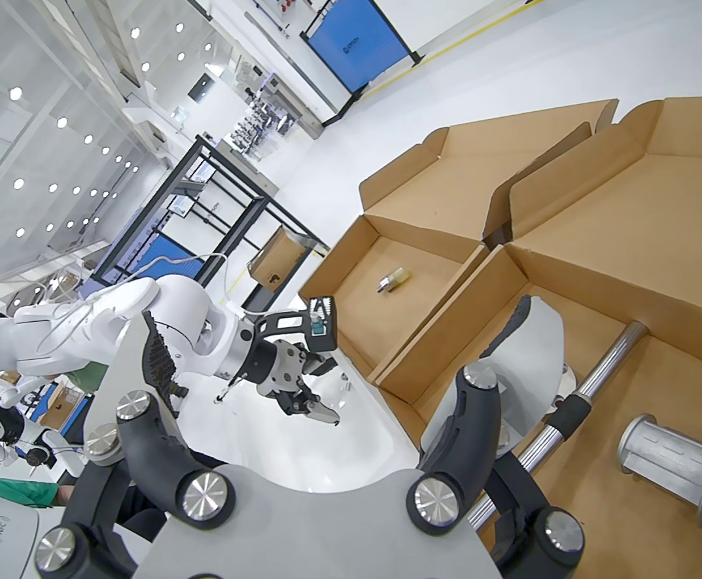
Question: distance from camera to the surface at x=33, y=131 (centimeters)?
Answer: ~320.6 centimeters

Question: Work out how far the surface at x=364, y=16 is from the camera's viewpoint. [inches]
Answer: ~119.9 inches

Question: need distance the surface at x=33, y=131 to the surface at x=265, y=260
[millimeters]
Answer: ~4129 millimeters

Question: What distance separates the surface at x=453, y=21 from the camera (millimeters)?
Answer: ~2674 millimeters

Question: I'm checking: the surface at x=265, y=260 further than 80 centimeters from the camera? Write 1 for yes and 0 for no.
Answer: 1

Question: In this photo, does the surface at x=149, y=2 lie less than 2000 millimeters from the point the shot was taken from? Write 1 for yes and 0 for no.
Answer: 0

